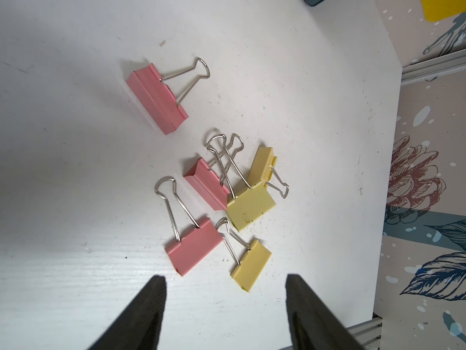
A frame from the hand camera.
**Question:** does the gripper's pointing line pass within 0.01 metres of the pink clip seen at (201, 178)
**Answer:** No.

**Question:** Give the along-axis distance from the fingertip plane to the pink clip seen at (201, 178). Roughly is fine.
**Answer:** I'd say 0.10 metres.

